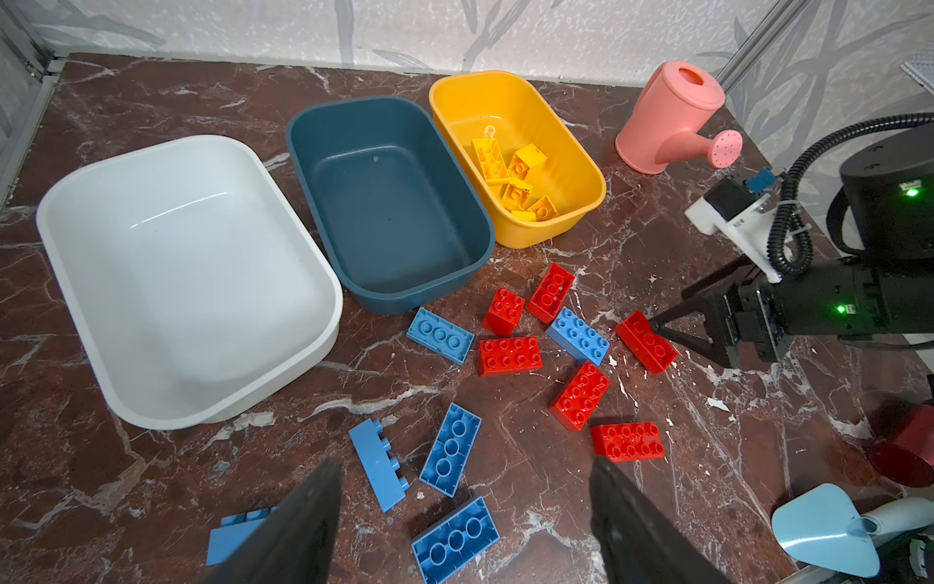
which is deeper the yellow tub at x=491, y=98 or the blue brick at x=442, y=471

The more distant is the yellow tub.

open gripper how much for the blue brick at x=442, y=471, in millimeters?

Roughly 31 mm.

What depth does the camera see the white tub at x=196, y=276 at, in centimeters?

I'd estimate 32.1 cm.

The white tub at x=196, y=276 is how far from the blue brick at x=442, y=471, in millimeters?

Approximately 294 mm.

